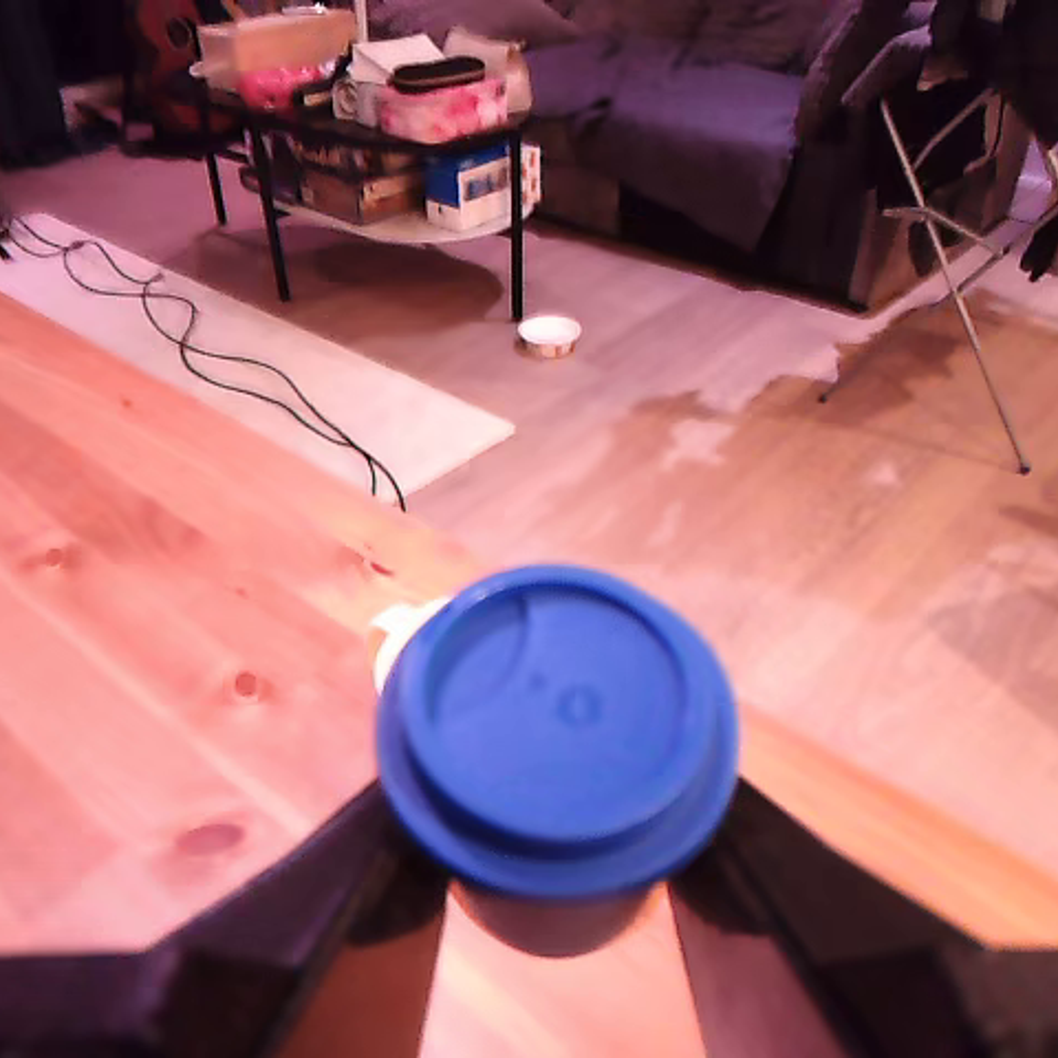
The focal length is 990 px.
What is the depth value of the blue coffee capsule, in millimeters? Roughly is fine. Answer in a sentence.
The blue coffee capsule has a depth from the camera of 92mm.

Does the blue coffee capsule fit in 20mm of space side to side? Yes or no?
No

